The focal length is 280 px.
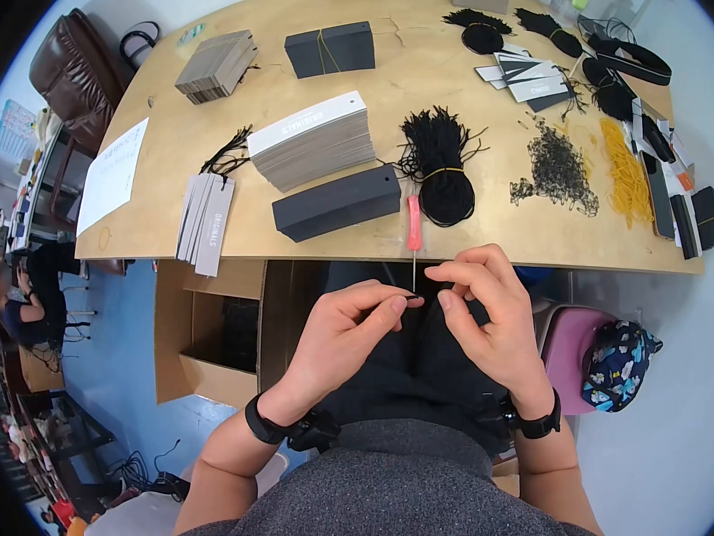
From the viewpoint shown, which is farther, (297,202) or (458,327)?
(297,202)

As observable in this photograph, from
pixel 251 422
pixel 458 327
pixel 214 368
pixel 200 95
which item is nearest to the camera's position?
pixel 458 327

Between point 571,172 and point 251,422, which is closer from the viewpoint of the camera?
point 251,422

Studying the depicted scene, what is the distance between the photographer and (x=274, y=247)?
32.5 cm

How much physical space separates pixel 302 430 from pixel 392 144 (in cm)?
35.2

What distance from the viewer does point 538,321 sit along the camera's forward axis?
570 mm

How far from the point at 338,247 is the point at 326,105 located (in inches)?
6.27

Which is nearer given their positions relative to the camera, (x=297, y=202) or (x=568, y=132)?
(x=297, y=202)

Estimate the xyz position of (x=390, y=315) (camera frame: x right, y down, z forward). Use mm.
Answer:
(27, 39, 223)

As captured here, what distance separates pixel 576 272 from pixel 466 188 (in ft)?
2.997

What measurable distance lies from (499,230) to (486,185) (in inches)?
2.33

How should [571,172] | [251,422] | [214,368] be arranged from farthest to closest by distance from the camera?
[214,368] → [571,172] → [251,422]

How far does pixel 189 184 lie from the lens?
0.339 m

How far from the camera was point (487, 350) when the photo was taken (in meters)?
0.194

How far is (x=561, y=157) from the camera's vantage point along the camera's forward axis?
0.947ft

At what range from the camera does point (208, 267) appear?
323mm

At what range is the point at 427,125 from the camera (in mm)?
314

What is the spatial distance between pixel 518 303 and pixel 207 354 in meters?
0.958

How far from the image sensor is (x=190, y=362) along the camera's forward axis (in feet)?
2.204

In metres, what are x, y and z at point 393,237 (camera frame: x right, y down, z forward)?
(0.041, -0.035, 0.306)

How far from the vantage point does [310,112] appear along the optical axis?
0.245 metres

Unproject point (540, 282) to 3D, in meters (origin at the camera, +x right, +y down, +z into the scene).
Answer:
(0.657, 0.049, 0.826)

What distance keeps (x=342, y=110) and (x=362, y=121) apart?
2.4 centimetres
